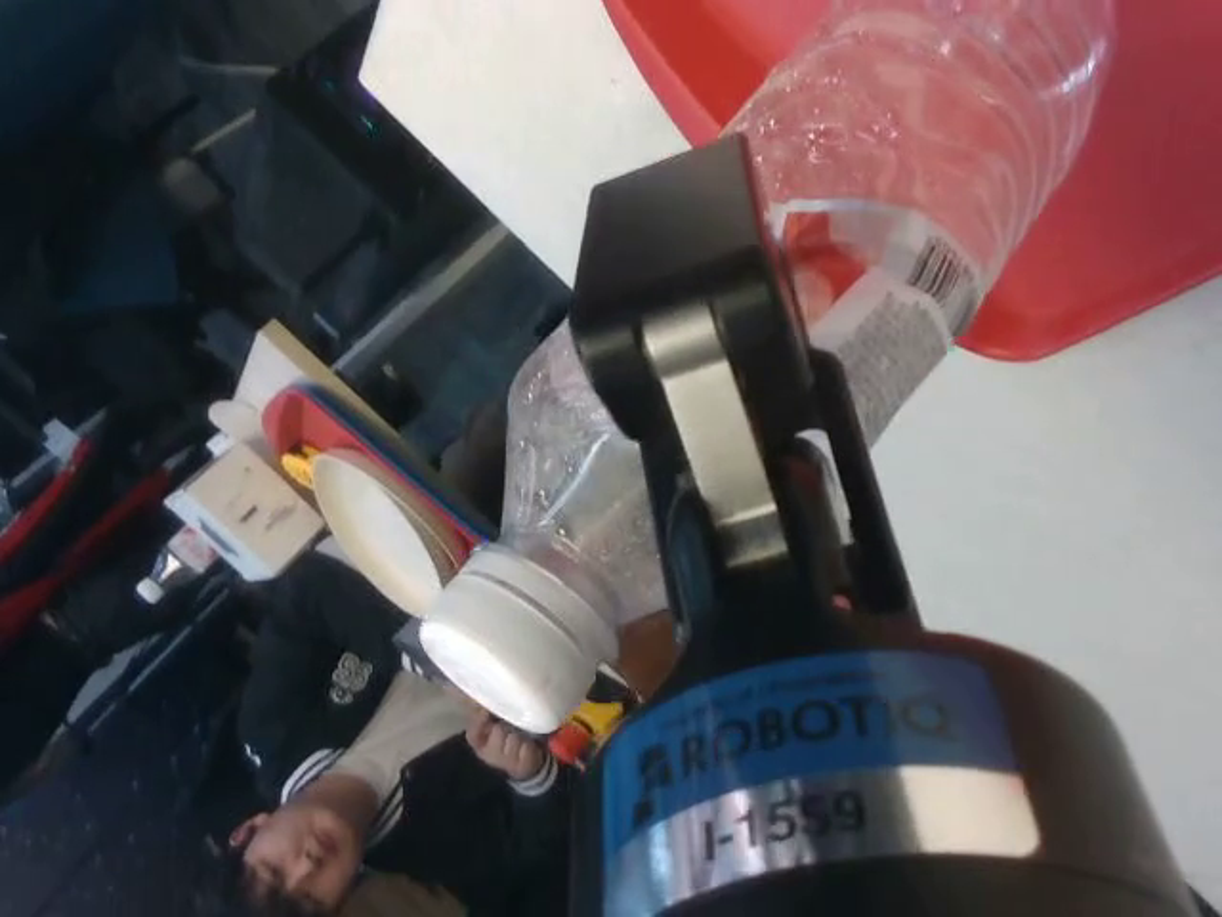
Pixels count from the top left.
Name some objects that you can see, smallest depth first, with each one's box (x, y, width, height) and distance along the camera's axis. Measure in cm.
- red plastic tray: [605, 0, 617, 361]; 40.9 cm
- red plastic tray: [262, 386, 227, 174]; 128.5 cm
- white bowl: [311, 449, 155, 168]; 129.9 cm
- white box: [164, 443, 161, 140]; 137.7 cm
- small bottle: [136, 527, 82, 79]; 155.4 cm

